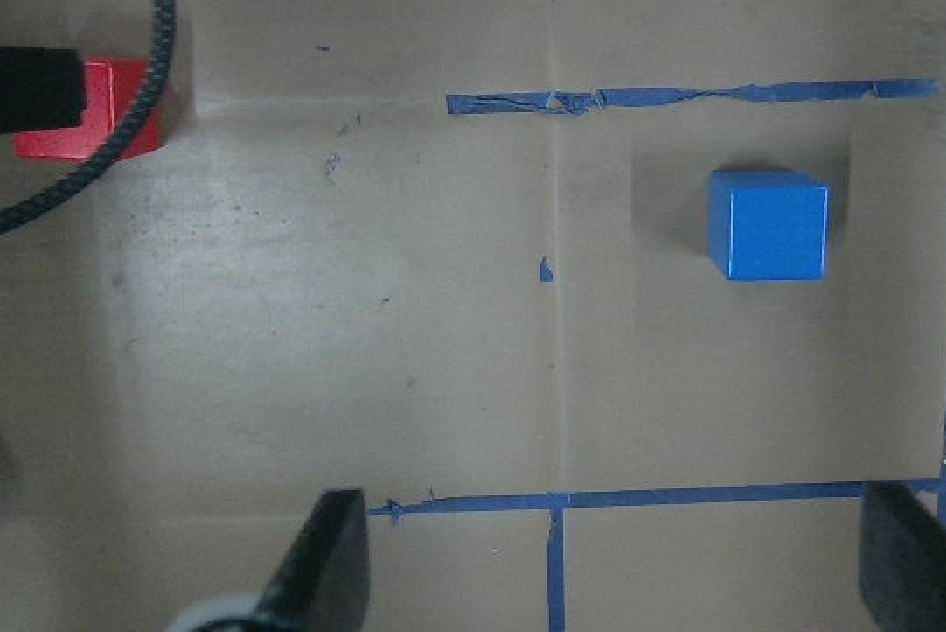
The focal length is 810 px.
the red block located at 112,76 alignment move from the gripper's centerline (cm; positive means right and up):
[-22.1, +9.7]
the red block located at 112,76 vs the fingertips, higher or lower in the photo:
higher
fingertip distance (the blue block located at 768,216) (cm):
26.7
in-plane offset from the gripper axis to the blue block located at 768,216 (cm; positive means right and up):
[+9.6, +2.8]
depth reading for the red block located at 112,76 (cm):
38.7
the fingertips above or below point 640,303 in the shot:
below
